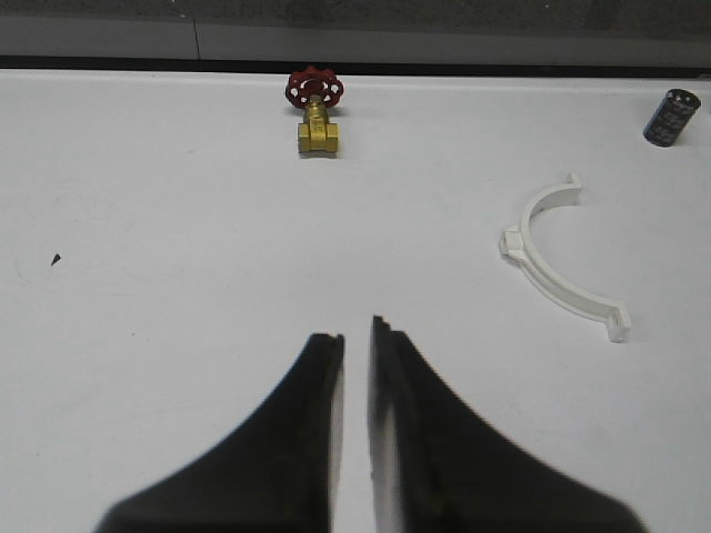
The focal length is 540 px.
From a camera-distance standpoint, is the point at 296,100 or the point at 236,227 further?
the point at 296,100

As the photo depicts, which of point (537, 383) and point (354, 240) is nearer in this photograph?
point (537, 383)

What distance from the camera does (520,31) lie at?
1.766 ft

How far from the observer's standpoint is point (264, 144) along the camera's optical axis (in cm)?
47.2

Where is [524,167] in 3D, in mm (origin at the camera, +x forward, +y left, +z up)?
(476, -147, 65)

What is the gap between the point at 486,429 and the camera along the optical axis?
0.260ft

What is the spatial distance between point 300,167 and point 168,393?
21.3cm

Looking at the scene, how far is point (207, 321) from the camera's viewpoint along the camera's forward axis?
14.04 inches

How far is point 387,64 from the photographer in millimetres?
558

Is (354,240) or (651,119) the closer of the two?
(354,240)

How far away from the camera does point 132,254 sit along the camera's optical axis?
1.267 feet

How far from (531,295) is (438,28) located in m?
0.283

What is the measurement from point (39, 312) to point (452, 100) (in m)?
0.391

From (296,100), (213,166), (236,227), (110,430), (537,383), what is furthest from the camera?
(296,100)

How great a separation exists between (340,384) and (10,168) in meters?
0.425

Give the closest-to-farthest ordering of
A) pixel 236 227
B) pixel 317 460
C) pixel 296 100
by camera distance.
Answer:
pixel 317 460 < pixel 236 227 < pixel 296 100

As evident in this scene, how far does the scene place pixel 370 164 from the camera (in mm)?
467

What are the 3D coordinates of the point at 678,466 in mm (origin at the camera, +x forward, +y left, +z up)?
(317, -186, -130)

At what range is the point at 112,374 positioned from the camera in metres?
0.328

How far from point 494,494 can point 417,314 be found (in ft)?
1.025

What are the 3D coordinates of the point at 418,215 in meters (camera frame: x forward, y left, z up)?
(0.432, -0.049, 0.021)

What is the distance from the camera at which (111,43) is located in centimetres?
51.4

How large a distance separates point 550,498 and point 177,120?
479mm
